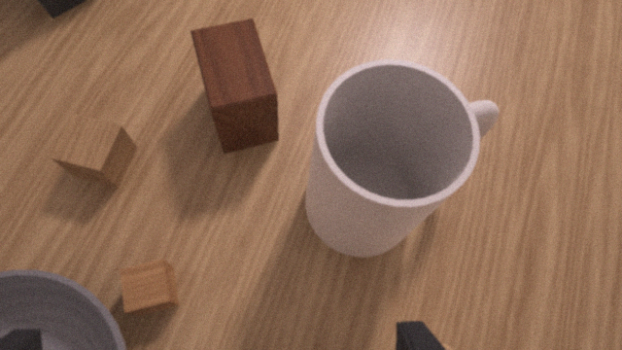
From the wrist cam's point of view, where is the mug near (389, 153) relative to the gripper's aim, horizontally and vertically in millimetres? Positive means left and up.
-81, +36

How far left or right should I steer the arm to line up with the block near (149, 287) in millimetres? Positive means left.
+62

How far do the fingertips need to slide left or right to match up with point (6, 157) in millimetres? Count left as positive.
+174

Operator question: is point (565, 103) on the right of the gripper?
Yes.

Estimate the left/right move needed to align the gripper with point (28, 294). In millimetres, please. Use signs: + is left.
+130

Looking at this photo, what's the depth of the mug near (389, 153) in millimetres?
286

